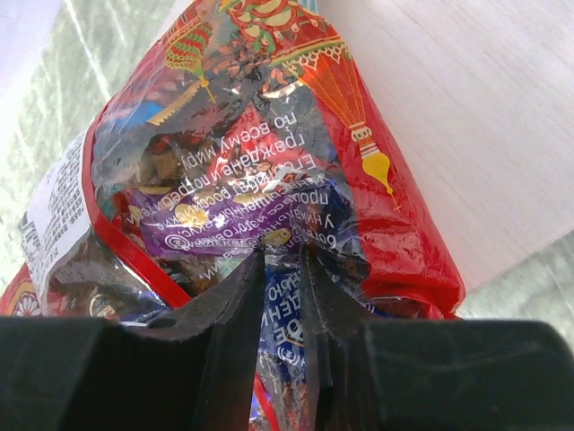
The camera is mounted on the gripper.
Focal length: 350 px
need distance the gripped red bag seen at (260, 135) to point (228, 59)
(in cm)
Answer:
3.0
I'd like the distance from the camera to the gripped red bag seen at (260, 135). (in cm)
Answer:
11.4
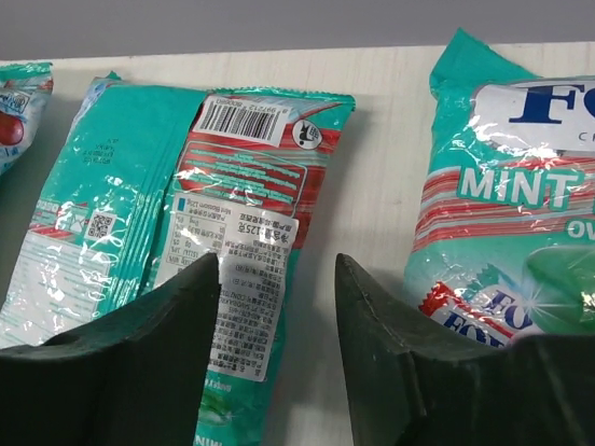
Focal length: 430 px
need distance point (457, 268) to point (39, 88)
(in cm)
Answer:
19.9
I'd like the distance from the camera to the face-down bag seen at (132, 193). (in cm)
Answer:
16.8
